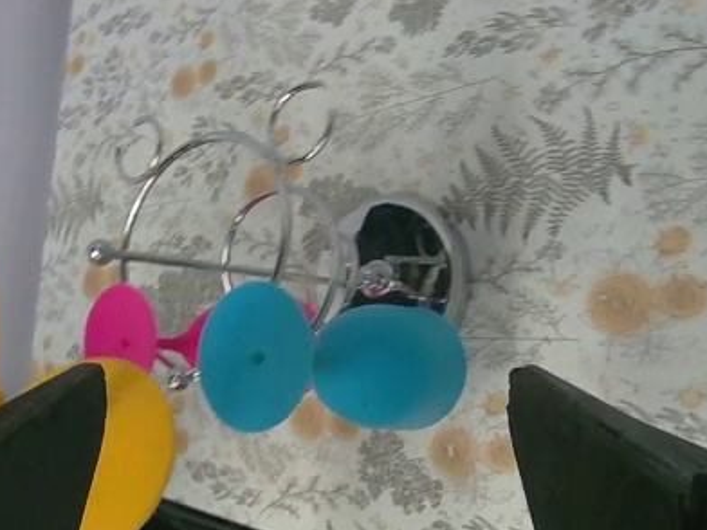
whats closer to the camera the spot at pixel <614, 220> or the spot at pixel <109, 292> The spot at pixel <109, 292> is nearer.
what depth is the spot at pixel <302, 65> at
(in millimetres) That's 705 mm.
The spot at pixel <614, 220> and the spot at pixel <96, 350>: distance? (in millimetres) Somewhere around 374 mm.
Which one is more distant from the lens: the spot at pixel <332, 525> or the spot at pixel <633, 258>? The farther one is the spot at pixel <332, 525>.
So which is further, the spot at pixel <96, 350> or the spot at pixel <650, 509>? The spot at pixel <96, 350> is deeper.
